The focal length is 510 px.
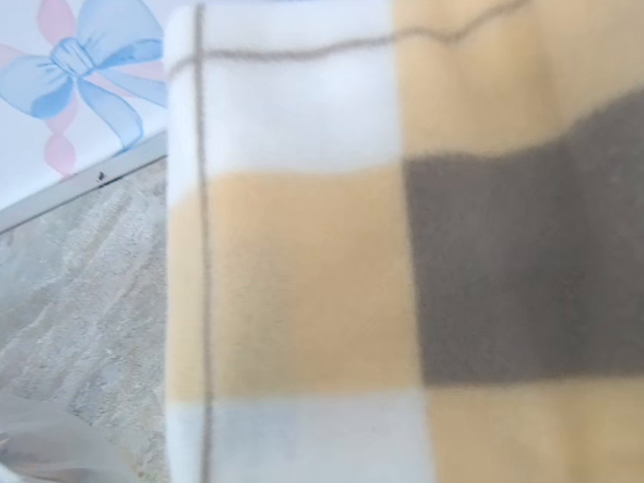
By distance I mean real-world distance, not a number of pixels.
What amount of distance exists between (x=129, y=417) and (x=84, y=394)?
4.9 cm

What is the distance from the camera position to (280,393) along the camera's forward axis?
0.14m

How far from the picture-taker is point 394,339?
147 millimetres

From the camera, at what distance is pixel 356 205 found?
0.512 ft

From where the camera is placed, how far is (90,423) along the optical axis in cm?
37.4

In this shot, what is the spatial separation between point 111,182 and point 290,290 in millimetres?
378

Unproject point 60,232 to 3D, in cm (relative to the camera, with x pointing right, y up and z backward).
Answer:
(-23.1, 0.5, -45.8)

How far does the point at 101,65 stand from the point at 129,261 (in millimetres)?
140

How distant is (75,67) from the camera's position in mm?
399

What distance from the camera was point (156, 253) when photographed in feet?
1.34

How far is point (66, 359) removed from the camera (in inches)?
15.88

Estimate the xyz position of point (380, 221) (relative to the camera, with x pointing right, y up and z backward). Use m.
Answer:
(0.018, 0.005, -0.155)

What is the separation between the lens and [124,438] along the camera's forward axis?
35.8cm

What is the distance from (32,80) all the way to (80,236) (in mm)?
119

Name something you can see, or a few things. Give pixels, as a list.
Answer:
- yellow plaid blanket [586,229]
